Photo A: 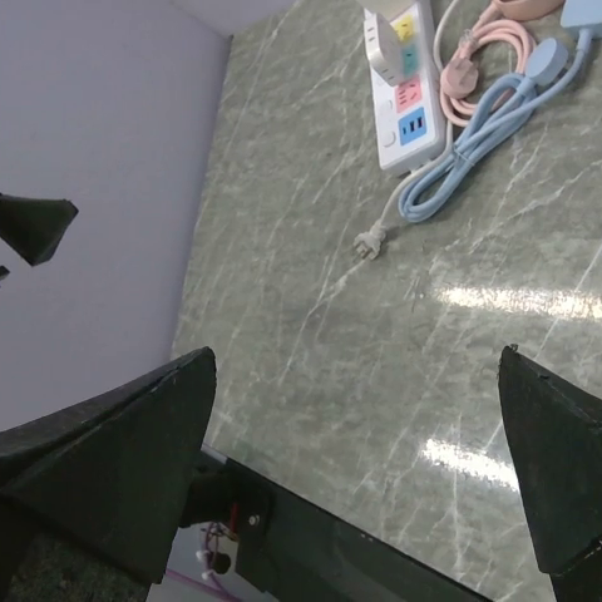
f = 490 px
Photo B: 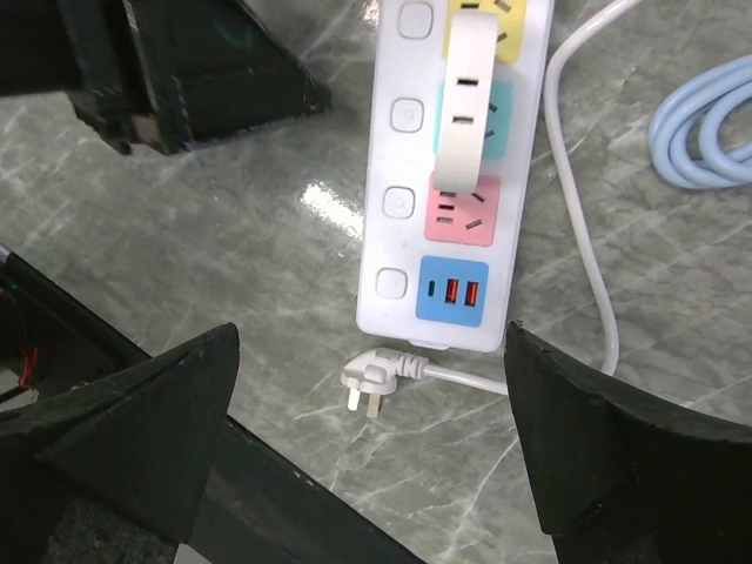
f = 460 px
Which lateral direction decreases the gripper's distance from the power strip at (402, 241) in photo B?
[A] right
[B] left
A
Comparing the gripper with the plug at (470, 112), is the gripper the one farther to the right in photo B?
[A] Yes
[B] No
B
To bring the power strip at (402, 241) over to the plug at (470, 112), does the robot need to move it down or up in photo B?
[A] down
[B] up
B
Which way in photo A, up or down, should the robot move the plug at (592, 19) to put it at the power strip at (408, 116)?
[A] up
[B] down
B
